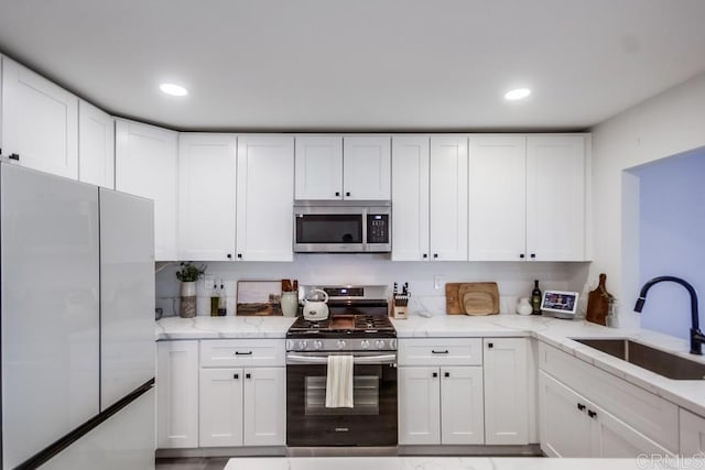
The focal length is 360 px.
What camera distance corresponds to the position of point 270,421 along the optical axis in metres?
2.51

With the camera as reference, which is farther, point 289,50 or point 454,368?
point 454,368

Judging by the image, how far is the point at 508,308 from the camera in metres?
3.17

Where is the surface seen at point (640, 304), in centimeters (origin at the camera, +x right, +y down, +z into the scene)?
(176, 42, 223)

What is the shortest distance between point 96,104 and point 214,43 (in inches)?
49.4

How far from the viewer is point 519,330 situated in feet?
8.41

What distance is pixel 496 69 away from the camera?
1926 millimetres

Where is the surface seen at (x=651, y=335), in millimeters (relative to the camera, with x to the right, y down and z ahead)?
(1937, 649, 2361)

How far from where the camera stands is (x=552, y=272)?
318 centimetres

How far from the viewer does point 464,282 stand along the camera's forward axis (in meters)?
3.18

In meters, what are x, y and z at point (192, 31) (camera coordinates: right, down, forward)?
(-0.69, -0.88, 1.58)

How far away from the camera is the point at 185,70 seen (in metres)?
1.94

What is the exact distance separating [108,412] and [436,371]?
1.92 meters

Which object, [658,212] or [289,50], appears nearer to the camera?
[289,50]

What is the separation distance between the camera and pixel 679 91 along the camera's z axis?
209 cm

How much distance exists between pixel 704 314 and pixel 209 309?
3905 millimetres

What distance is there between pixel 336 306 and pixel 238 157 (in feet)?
4.74

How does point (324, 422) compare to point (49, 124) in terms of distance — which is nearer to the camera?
point (49, 124)

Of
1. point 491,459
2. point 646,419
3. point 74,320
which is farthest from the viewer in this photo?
point 646,419

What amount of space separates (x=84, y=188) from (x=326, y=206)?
1726 mm

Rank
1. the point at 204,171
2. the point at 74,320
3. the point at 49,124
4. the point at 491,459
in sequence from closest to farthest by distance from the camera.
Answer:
the point at 491,459 → the point at 74,320 → the point at 49,124 → the point at 204,171

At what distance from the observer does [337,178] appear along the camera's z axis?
287 centimetres

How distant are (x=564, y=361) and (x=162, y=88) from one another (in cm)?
291
